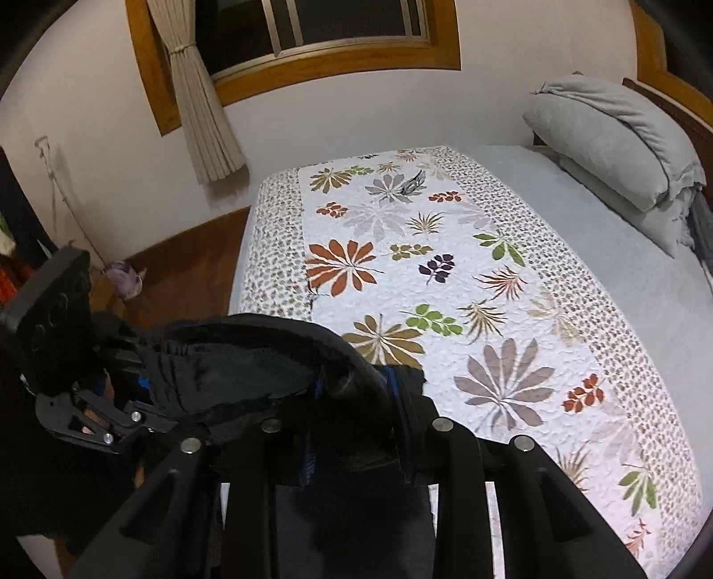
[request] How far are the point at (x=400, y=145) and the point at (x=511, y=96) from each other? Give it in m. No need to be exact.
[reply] ~0.84 m
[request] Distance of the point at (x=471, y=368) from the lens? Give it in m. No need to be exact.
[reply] ~0.39 m
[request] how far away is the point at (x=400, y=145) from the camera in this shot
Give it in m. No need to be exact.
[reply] ~1.35 m
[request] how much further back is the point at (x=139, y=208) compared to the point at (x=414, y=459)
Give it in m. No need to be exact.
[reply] ~1.17 m
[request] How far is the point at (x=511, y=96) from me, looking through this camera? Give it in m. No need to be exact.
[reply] ~1.12 m
